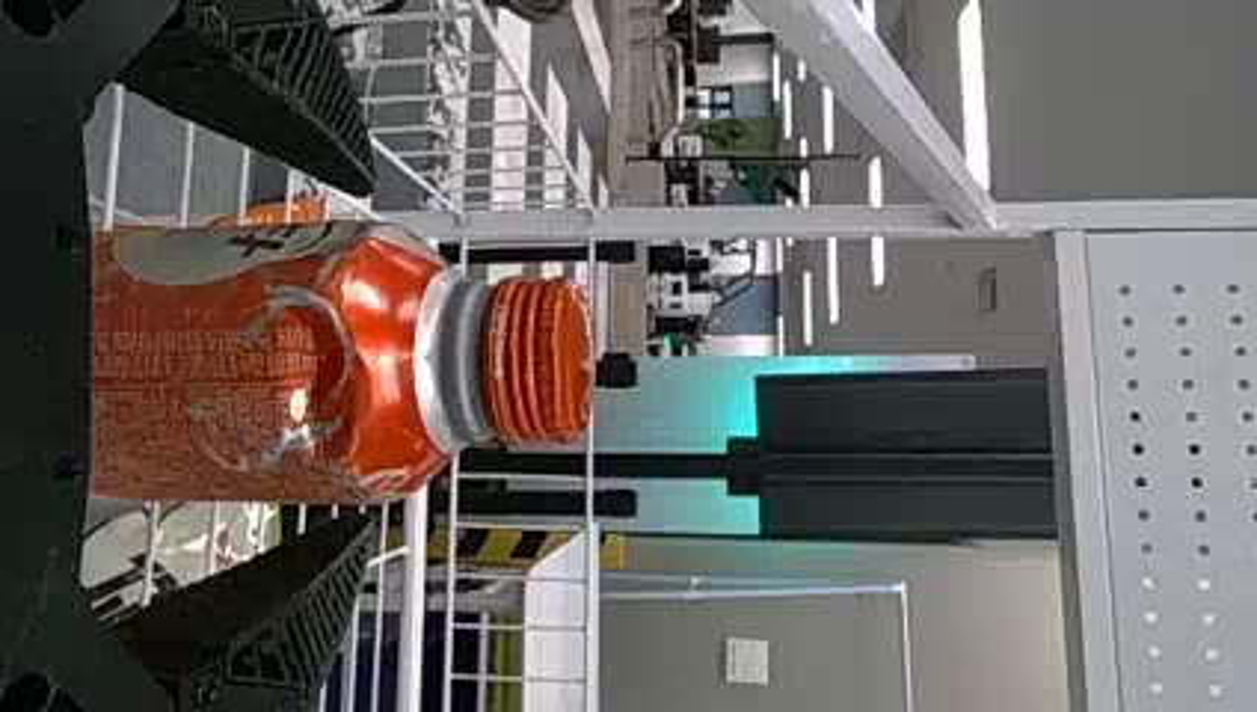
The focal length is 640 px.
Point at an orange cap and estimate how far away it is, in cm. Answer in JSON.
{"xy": [541, 360], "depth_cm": 13.3}
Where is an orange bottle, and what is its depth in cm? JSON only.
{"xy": [223, 369], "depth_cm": 12.2}
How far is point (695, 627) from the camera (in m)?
1.899
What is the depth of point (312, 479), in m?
0.131
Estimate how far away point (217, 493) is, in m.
0.139
